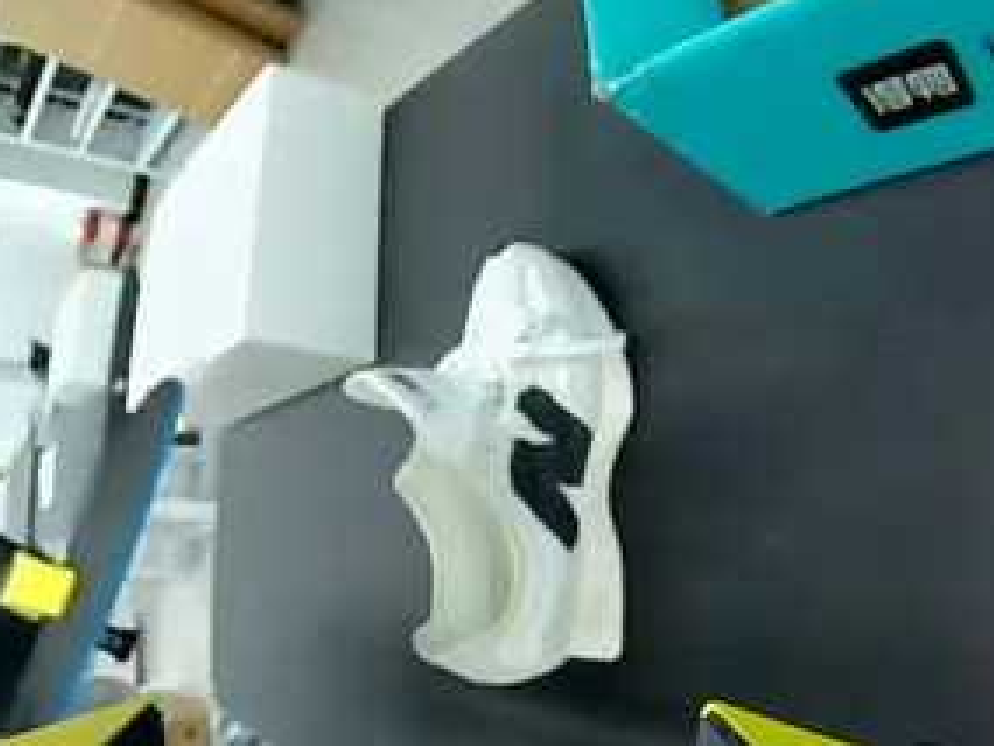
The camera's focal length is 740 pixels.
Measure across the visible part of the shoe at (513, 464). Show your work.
True span ≈ 14.4 cm
Endpoints: (402, 495), (625, 435)
Apparent span = √((625 − 402)² + (495 − 435)²) = 231 px
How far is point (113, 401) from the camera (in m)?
1.712
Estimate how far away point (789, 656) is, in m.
0.352
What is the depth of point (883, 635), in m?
0.312
